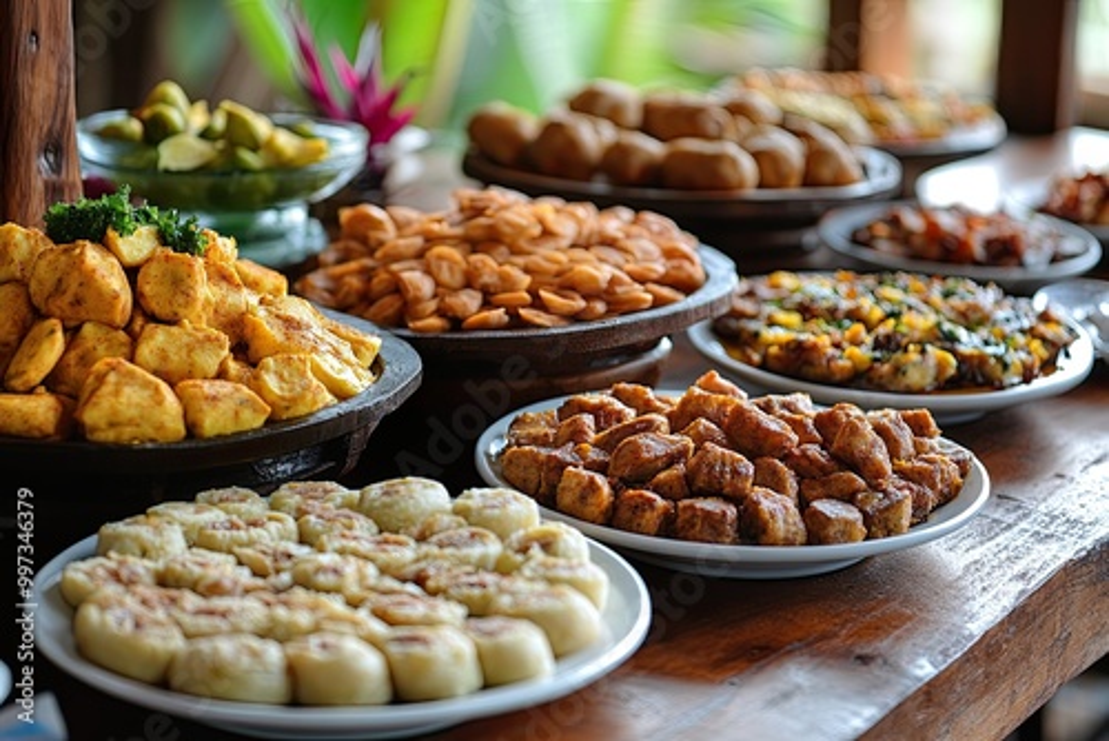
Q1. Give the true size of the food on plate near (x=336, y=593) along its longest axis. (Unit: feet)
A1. 0.8 feet

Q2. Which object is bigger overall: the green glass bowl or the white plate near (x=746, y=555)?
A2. the white plate

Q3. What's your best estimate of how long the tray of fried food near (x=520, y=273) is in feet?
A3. 0.9 feet

